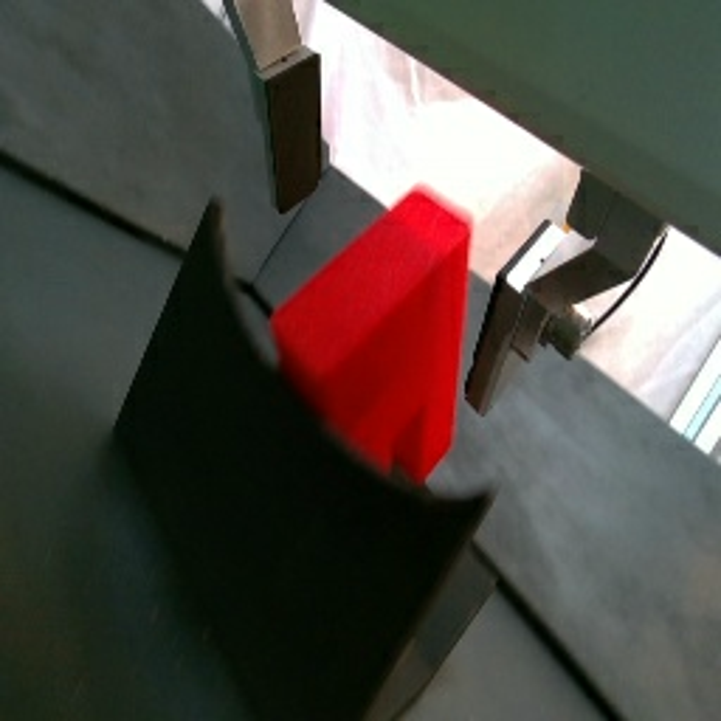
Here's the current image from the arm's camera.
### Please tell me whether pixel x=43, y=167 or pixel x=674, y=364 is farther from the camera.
pixel x=674, y=364

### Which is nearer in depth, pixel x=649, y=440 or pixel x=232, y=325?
pixel x=232, y=325

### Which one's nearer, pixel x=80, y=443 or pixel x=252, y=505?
pixel x=252, y=505

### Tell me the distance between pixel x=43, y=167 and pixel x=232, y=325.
24.8 centimetres

